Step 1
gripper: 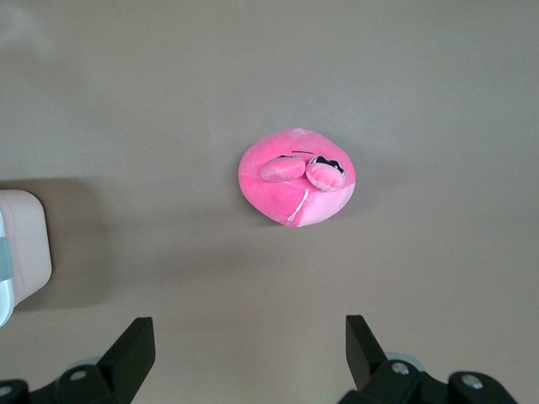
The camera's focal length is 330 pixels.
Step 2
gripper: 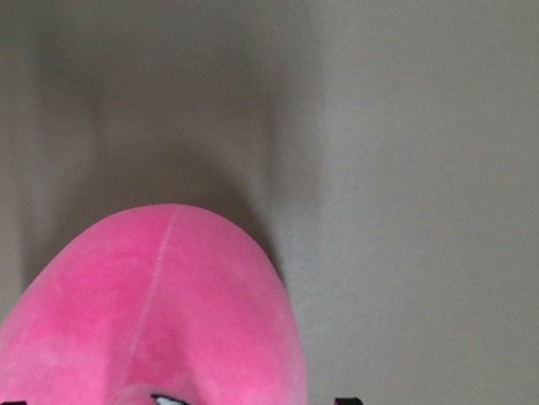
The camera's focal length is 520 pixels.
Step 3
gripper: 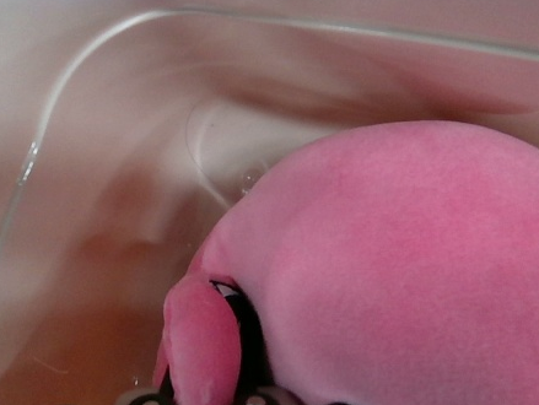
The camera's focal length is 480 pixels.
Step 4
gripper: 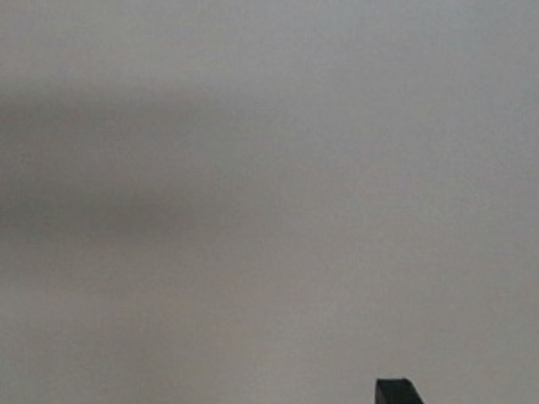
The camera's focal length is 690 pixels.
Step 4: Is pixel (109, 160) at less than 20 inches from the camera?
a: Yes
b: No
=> b: No
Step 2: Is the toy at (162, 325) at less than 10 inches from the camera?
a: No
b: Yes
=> b: Yes
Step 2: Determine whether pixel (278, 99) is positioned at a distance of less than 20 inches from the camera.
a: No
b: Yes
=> b: Yes
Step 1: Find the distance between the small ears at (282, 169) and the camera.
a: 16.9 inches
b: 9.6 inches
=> a: 16.9 inches
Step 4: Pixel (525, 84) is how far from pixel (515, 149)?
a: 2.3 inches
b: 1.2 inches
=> a: 2.3 inches
